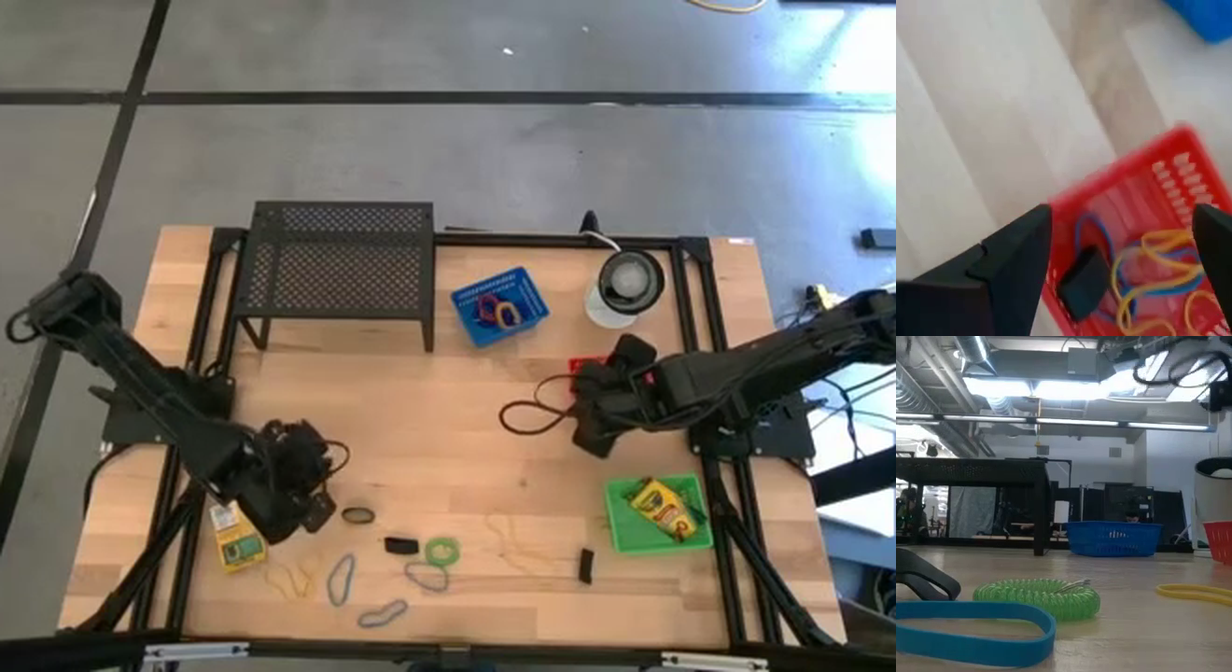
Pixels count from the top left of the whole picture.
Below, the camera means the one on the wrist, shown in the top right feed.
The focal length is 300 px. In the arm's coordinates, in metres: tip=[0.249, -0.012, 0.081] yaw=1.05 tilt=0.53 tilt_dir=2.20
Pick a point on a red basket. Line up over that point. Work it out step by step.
Red basket: pixel (1175, 202)
Spot straight below the gripper: (1080, 211)
Gap right in the image ≈ 0.065 m
Gap up in the image ≈ 0.007 m
Image right, in the arm's axes = (cos(yaw), sin(yaw)) = (cos(1.05), sin(1.05)) = (0.498, 0.867)
Image up, in the arm's axes = (-sin(yaw), cos(yaw)) = (-0.867, 0.498)
Move = gap right · image right + gap up · image up = 0.065 · (0.498, 0.867) + 0.007 · (-0.867, 0.498) = (0.026, 0.060) m
Target = tip + move = (0.249, -0.012) + (0.026, 0.060) = (0.275, 0.048) m
Distance to move = √(0.026² + 0.060²) = 0.065 m
Lined up already (within 0.02 m)? 0.065 ≥ 0.02, so no
